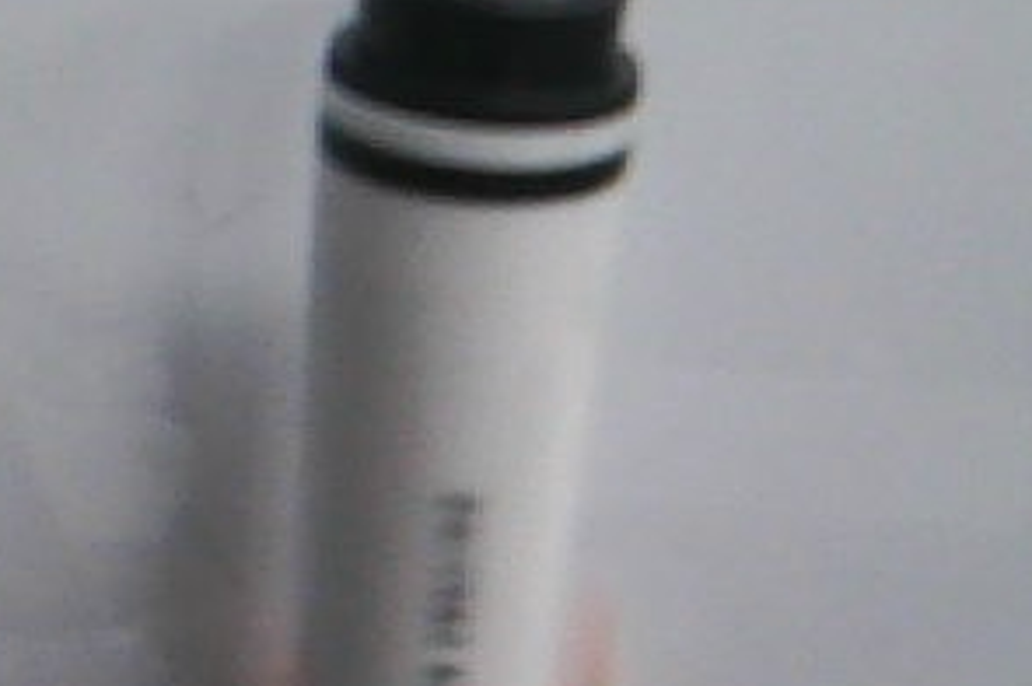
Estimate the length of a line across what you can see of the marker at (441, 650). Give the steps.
Actual span: about 1.4 cm
Endpoints: (306, 634), (552, 664)
Apparent span = sqrt((552 - 306)^2 + (664 - 634)^2) = 248 px
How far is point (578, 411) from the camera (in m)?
0.089
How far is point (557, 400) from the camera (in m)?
0.086
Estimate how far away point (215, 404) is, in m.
0.102
